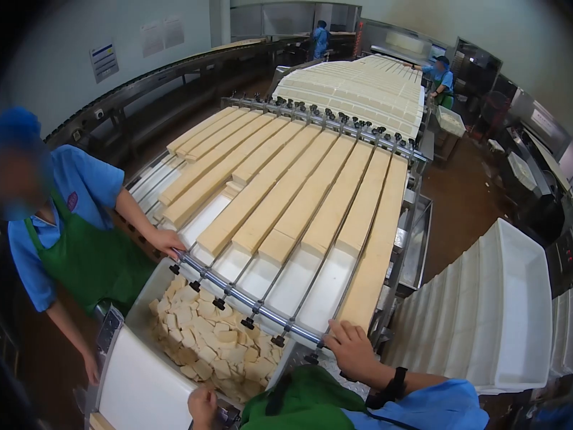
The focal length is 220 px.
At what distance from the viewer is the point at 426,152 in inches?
47.78

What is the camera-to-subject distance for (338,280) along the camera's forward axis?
606 mm

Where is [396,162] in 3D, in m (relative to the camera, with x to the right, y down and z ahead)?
(0.479, -0.235, 0.864)

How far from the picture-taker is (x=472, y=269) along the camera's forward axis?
25.91 inches

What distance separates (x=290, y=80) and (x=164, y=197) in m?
1.377

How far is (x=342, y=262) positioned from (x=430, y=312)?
0.720m

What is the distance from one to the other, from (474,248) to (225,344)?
110.3 cm

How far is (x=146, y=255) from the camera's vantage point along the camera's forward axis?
0.753 meters

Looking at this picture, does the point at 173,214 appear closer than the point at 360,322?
No

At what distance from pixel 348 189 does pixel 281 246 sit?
0.323 metres

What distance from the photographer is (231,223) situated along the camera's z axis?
67.4cm

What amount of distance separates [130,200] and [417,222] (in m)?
2.452

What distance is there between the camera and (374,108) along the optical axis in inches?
52.13

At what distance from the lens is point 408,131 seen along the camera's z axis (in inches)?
48.63

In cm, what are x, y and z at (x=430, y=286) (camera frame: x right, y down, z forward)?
(82.0, 41.1, 101.5)

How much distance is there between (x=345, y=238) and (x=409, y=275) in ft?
4.952

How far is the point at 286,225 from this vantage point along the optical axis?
2.155ft

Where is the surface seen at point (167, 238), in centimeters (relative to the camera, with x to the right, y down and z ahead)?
(-37.3, 7.0, 61.3)

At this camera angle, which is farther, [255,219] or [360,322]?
[255,219]

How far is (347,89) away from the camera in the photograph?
139.6 cm
